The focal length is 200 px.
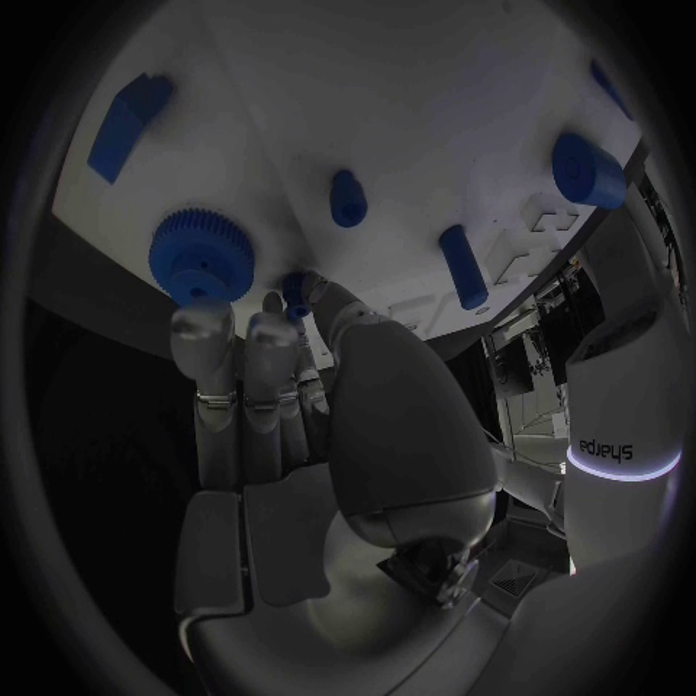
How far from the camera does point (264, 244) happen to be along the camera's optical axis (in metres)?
0.102

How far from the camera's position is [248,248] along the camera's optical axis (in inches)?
3.74

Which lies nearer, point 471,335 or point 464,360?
point 471,335

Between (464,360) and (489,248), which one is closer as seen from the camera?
(489,248)

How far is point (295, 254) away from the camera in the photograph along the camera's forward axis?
11.5cm

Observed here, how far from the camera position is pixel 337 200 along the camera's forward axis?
62 mm

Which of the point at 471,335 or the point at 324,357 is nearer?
the point at 324,357

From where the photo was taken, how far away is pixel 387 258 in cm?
11.3

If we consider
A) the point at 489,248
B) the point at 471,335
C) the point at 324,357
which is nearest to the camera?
the point at 489,248

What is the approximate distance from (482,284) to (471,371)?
1.482 meters

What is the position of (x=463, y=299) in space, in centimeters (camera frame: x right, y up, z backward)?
(6.4, 2.0, -9.1)

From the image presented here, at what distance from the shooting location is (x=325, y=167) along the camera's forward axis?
6.0 centimetres

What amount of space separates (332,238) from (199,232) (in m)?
0.065

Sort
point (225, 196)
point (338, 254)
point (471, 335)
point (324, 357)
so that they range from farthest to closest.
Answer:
point (471, 335) → point (324, 357) → point (338, 254) → point (225, 196)

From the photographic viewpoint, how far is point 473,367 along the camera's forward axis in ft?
4.153

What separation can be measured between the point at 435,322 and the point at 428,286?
0.280 feet

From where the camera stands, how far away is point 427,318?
235mm

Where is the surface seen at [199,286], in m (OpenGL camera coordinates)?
(-0.076, 0.026, -0.084)

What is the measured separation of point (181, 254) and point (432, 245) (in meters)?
0.140

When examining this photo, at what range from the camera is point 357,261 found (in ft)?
0.365

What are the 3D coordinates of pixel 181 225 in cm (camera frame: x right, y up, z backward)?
(-7.5, 4.5, -6.5)

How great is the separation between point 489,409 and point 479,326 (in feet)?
3.833

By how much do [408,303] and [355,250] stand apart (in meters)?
0.112
